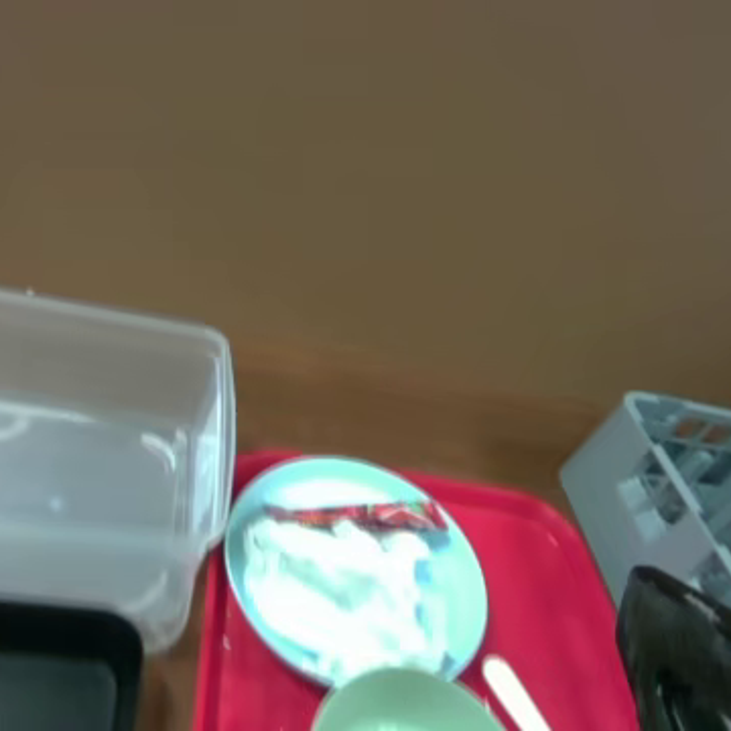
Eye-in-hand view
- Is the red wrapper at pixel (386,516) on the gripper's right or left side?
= right
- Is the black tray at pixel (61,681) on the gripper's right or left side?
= left
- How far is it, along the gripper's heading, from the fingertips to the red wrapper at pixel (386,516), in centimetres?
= 31.7
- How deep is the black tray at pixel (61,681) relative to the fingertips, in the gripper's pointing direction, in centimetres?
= 17.5
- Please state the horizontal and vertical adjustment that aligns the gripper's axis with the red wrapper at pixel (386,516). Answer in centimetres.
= right: 6.1 / down: 24.0
